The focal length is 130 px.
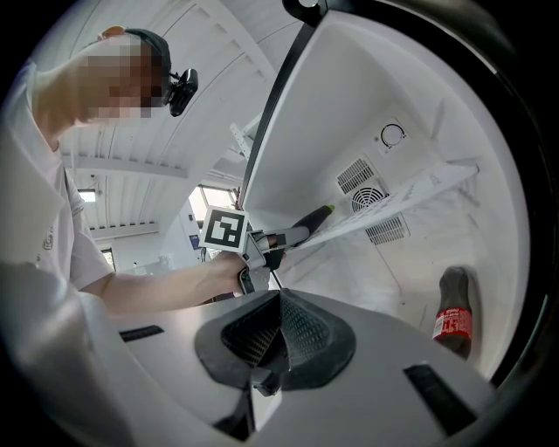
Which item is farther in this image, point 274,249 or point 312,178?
point 312,178

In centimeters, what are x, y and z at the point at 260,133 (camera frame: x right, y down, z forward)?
(-2.7, -12.7, 16.2)

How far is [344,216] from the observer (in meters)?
0.332

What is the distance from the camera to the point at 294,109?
126mm

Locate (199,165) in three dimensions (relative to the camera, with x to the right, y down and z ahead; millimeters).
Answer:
(-1248, -907, 1762)

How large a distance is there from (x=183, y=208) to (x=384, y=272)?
453.9 cm

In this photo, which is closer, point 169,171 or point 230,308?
point 230,308

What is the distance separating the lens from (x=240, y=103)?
127.8 cm

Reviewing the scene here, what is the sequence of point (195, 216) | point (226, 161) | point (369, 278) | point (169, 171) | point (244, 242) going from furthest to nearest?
point (226, 161) > point (195, 216) > point (169, 171) > point (369, 278) > point (244, 242)

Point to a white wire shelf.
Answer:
(410,194)

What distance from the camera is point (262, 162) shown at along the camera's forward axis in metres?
0.202

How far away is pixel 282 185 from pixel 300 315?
0.287m

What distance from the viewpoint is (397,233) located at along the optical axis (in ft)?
0.760

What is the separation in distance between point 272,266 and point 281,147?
230 millimetres

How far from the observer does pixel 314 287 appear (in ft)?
1.103

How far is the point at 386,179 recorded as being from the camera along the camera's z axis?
0.706 ft

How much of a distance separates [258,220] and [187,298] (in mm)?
236

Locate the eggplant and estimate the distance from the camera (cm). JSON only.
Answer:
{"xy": [307, 222], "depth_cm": 27.1}

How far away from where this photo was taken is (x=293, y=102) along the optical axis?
0.380ft
